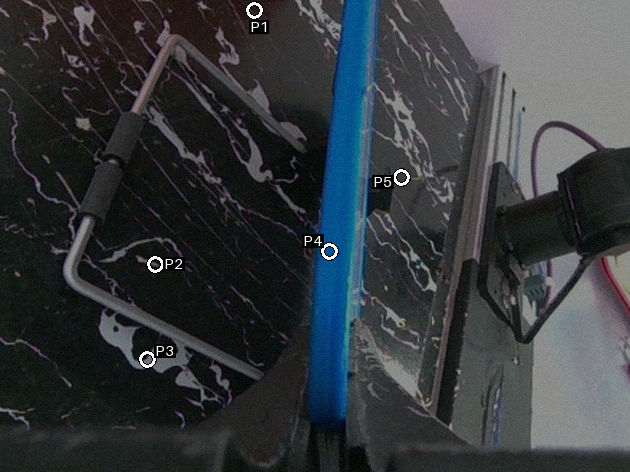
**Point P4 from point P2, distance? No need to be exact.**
approx. 7 inches

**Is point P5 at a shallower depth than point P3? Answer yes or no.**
no

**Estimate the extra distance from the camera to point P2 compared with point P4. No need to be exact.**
approx. 6 inches

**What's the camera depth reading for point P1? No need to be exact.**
approx. 15 inches

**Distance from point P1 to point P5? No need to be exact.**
approx. 7 inches

